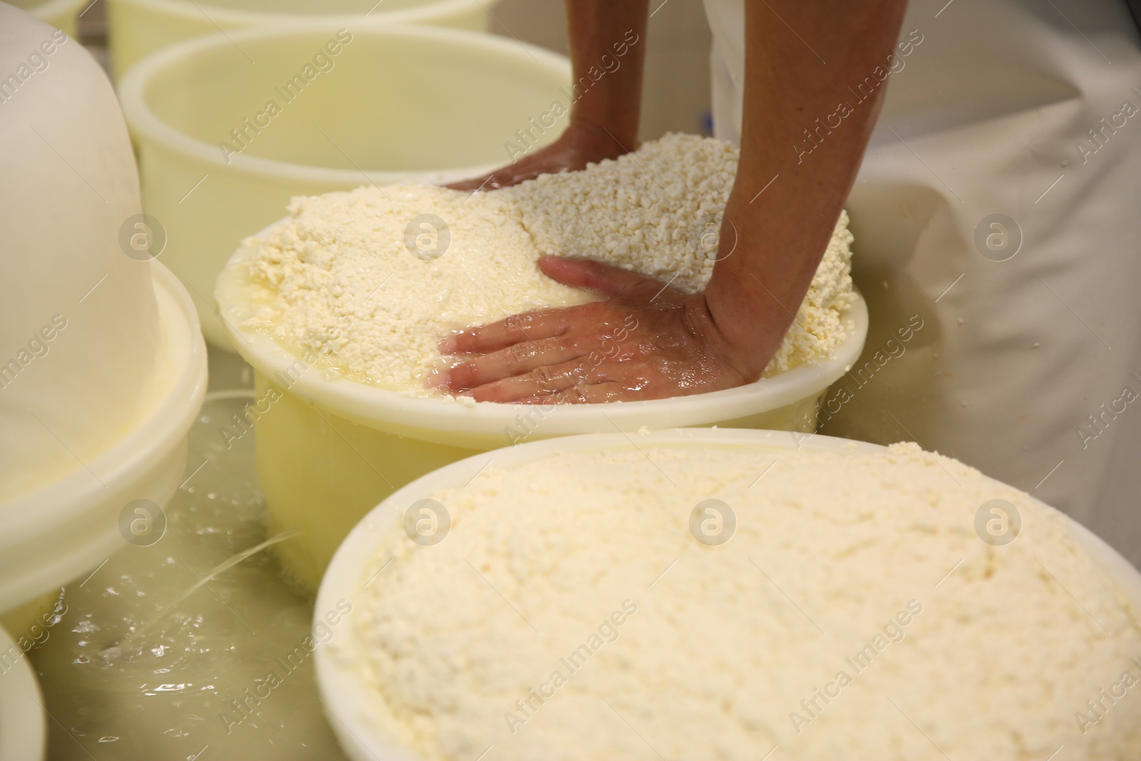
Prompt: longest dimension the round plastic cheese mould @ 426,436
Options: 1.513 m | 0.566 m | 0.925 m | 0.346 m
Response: 0.346 m

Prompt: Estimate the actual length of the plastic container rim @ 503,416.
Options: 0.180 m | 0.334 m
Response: 0.334 m

